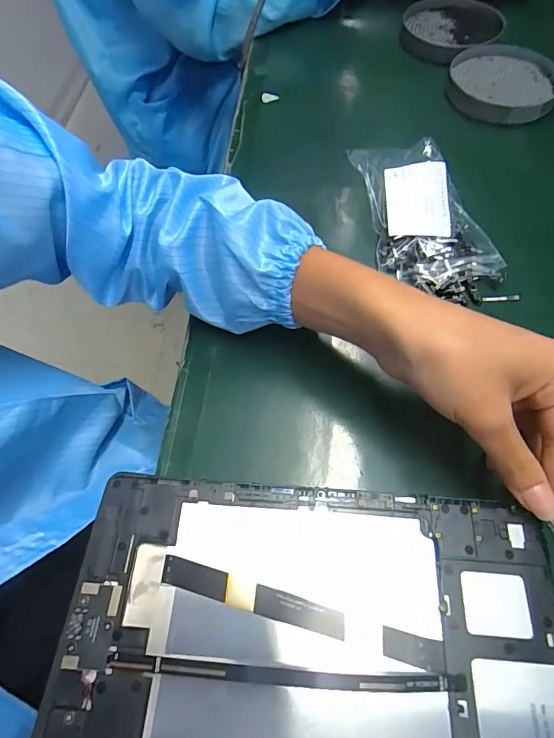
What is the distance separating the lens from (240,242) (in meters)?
0.255

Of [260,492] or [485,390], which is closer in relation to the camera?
[485,390]

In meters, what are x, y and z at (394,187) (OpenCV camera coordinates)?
(0.098, -0.152, 0.358)

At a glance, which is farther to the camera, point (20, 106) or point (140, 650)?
point (20, 106)

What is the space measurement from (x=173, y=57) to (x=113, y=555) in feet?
2.316

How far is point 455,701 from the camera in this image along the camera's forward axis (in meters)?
0.194

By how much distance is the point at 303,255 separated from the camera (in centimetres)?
25.7

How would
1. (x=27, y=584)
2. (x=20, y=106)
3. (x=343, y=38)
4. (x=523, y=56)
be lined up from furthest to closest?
(x=343, y=38) > (x=523, y=56) > (x=27, y=584) > (x=20, y=106)

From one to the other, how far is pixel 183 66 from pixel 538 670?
81.5cm

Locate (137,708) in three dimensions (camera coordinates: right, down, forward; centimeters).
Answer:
(-6.4, 15.5, 19.3)

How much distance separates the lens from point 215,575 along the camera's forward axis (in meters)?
0.221

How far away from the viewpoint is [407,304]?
0.226 meters

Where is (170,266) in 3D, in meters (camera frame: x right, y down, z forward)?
(-0.069, -0.066, 0.276)

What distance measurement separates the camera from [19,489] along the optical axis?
0.280 meters

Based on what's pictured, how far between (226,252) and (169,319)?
975 millimetres

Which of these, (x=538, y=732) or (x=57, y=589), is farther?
(x=57, y=589)

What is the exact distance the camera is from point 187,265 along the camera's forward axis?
280mm

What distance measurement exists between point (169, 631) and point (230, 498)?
0.069 m

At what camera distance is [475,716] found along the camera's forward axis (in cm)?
19.2

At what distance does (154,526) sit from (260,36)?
60.2 cm

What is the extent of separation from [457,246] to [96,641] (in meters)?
0.349

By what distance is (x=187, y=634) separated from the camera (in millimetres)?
206

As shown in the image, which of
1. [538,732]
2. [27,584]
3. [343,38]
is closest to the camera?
[538,732]
